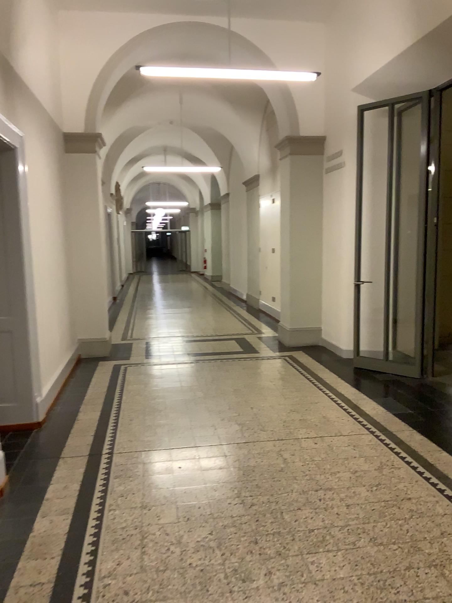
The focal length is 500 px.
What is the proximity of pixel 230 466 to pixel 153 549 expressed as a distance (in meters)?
1.01

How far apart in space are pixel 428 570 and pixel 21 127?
4080 mm

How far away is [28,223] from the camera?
4.25 meters

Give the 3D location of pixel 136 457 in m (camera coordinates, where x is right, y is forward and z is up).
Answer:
(-0.65, 3.64, -1.18)

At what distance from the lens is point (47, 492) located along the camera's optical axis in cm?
311

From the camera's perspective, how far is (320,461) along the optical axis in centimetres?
351

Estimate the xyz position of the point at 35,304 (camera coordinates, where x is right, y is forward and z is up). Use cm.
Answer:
(-186, 488, -9)

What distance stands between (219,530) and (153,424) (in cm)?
169

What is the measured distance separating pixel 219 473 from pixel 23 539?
4.14 feet

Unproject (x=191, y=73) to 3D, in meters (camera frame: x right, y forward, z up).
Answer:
(-0.29, 4.14, 1.84)

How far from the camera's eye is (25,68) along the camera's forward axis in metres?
4.36

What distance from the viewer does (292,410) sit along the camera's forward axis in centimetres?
459

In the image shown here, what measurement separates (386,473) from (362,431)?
29.0 inches

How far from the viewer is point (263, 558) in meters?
2.48

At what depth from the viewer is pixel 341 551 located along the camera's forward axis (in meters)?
2.52

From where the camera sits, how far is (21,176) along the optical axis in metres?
4.05

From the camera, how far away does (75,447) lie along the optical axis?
378 cm
